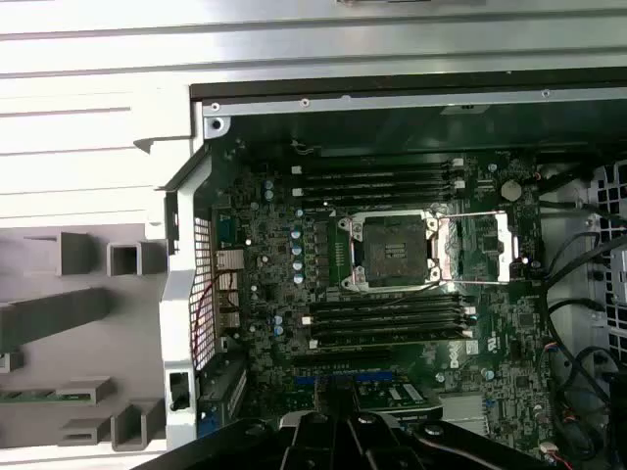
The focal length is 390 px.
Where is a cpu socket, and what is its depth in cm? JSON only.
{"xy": [404, 250], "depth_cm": 36.3}
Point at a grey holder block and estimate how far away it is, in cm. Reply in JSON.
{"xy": [140, 420], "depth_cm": 35.7}
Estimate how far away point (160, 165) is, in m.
0.215
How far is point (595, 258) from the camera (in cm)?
37.3
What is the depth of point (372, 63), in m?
0.389
